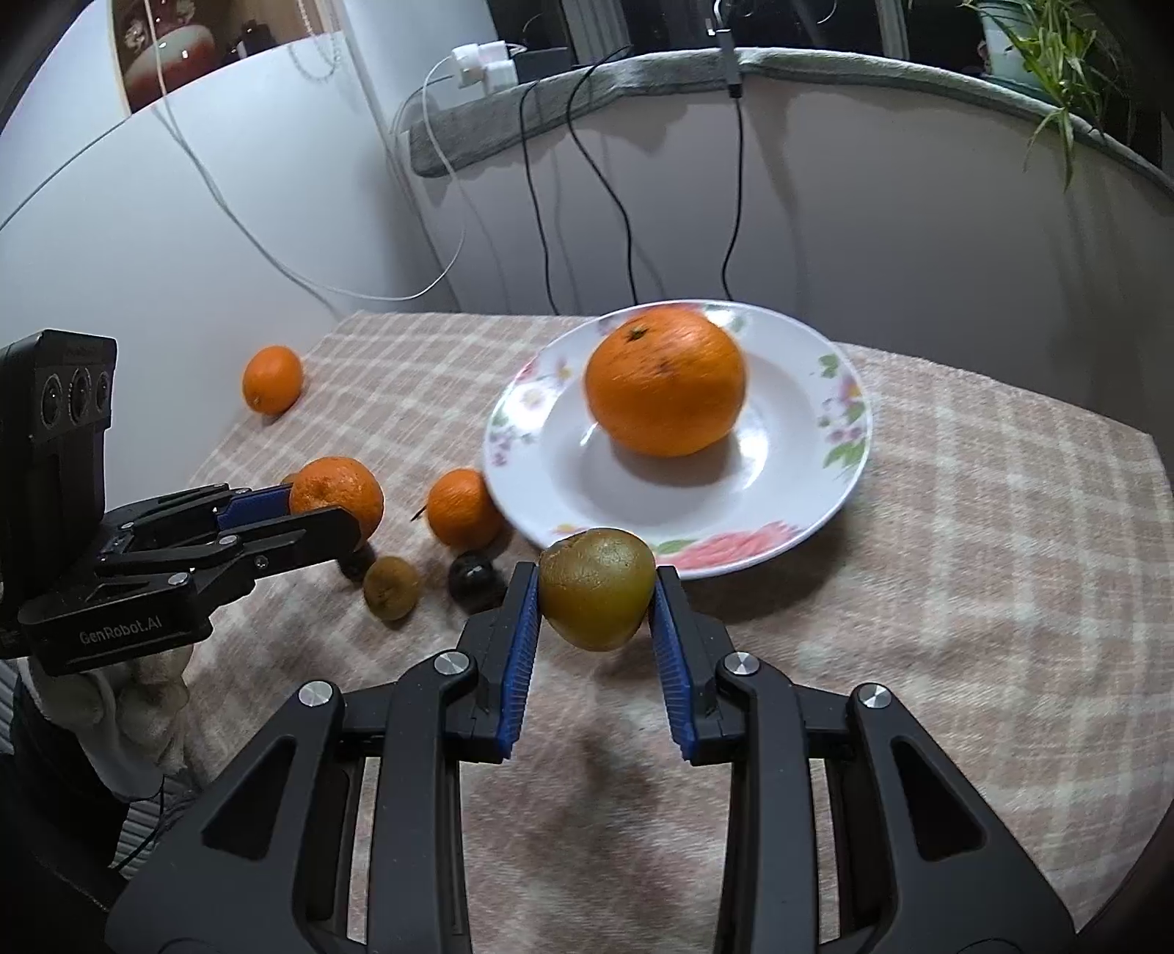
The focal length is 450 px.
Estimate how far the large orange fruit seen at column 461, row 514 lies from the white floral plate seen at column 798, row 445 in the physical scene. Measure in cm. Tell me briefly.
Straight line: 15.1 cm.
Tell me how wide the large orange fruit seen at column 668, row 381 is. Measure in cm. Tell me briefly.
Close to 6.7 cm.
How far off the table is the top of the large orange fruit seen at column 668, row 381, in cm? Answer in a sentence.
Its top is 6.3 cm up.
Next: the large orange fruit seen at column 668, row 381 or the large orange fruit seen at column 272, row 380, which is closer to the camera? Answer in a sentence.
That's the large orange fruit seen at column 668, row 381.
